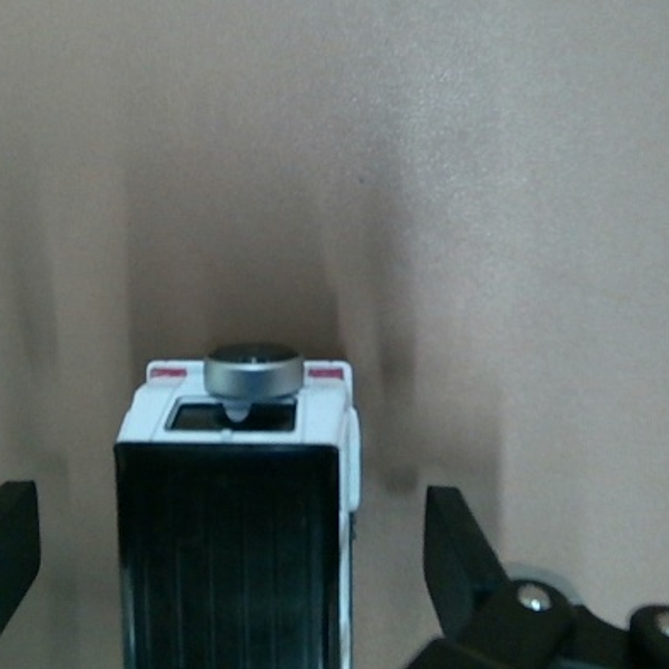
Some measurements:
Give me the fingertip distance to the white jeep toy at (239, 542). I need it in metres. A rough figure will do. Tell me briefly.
Measured from the fingertips, the white jeep toy at (239, 542) is 0.04 meters away.
